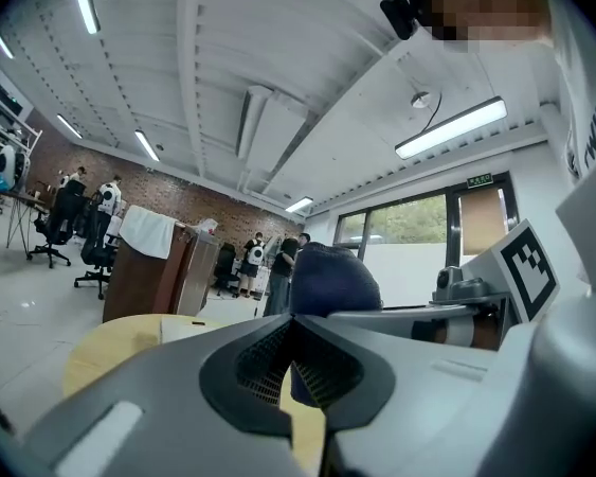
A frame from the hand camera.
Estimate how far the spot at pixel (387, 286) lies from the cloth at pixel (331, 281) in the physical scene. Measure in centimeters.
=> About 289.4 centimeters.
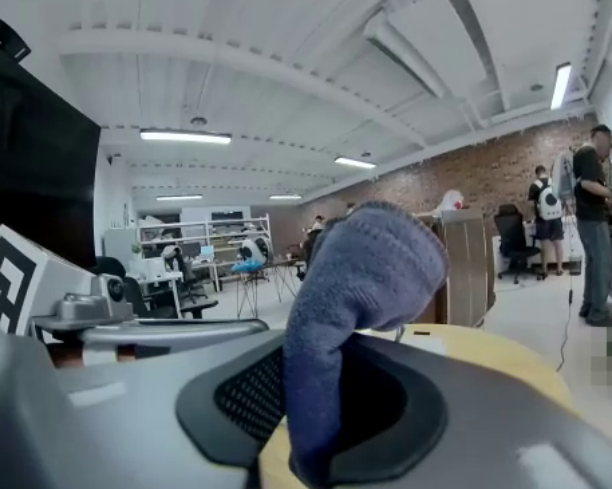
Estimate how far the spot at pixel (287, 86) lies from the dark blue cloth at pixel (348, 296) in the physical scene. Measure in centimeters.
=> About 278.8 centimeters.
